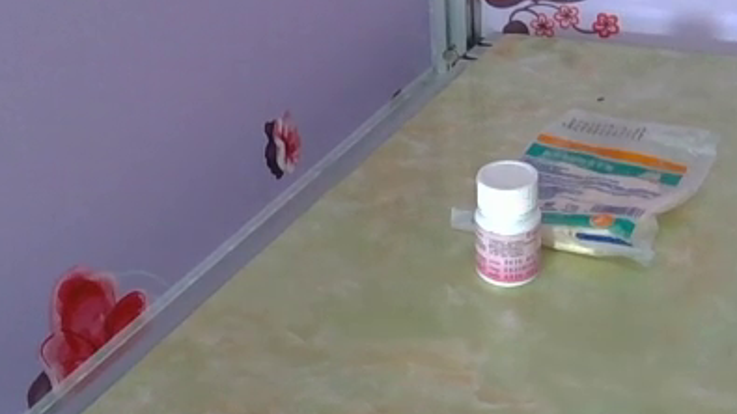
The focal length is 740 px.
State which way the small white bottle must move sideways for it to be horizontally centred in the photo.
[1] left
[2] right
[1]
The small white bottle wider than 0.01 m?
[1] No
[2] Yes
[2]
Considering the location of the small white bottle at (508, 183), what displacement along the camera's left/right, up/down and forward/back would the packet at (612, 174) need to reach it?
[1] 0.073 m to the left, 0.009 m down, 0.076 m back
[2] 0.073 m to the right, 0.009 m down, 0.076 m back
[1]
